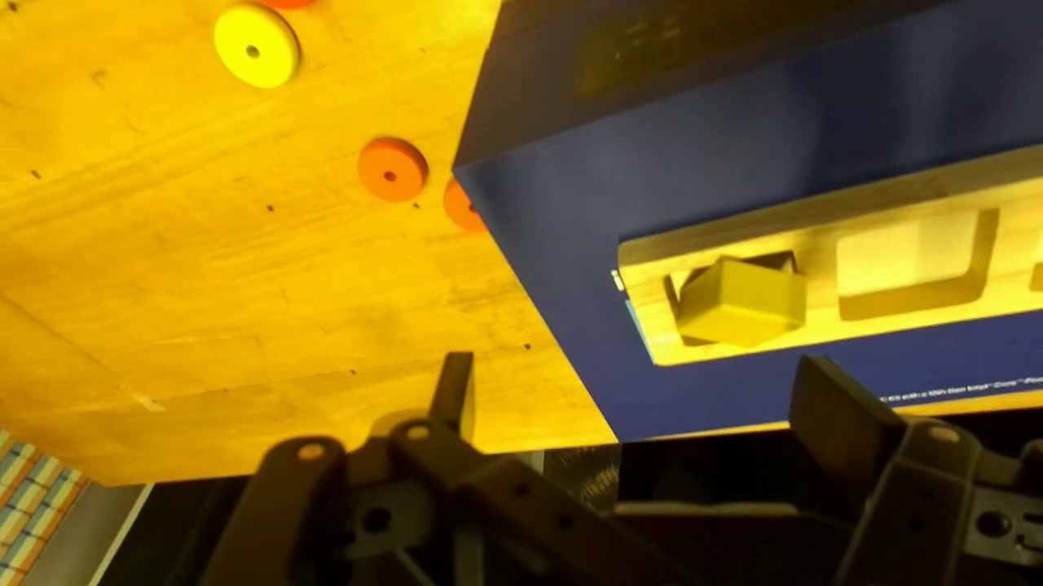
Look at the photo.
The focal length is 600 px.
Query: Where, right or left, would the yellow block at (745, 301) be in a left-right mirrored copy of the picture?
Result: left
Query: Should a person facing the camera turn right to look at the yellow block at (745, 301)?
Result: no
